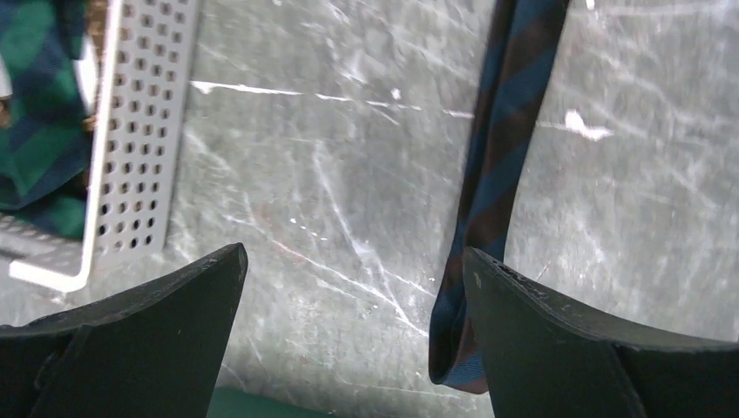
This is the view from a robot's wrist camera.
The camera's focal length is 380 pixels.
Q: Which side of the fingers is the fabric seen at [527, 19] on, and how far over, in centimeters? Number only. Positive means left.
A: -11.4
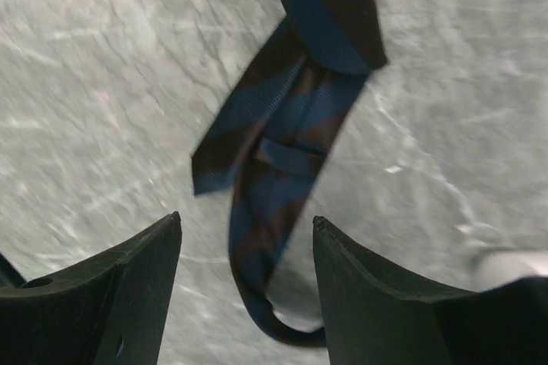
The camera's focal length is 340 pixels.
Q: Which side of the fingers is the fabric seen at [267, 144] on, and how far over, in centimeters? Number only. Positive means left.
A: -1.0
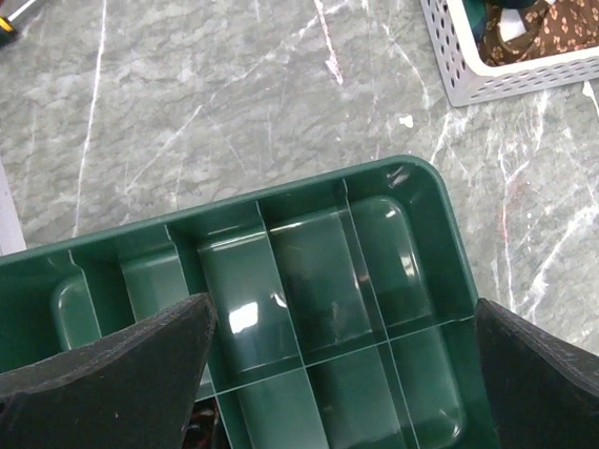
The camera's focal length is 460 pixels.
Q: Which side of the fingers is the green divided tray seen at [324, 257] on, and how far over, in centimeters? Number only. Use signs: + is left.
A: 2.6
